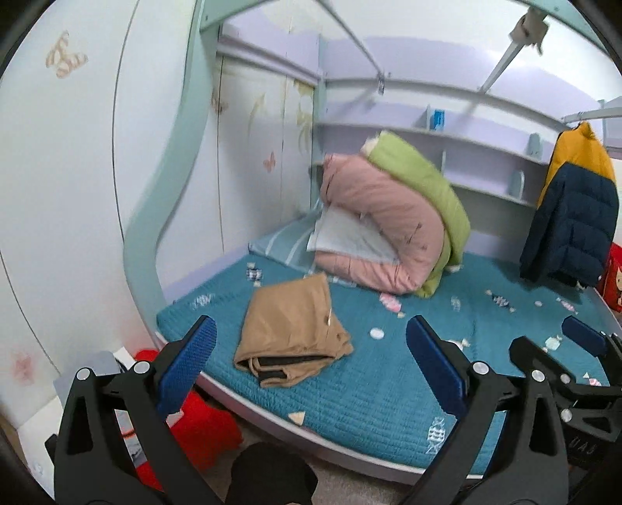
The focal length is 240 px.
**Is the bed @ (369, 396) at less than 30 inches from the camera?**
Yes

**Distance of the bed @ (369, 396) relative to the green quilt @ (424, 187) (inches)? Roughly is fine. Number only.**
28

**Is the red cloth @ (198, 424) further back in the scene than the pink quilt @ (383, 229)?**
No

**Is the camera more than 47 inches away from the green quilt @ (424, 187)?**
No

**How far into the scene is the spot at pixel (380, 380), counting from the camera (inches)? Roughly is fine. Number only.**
20

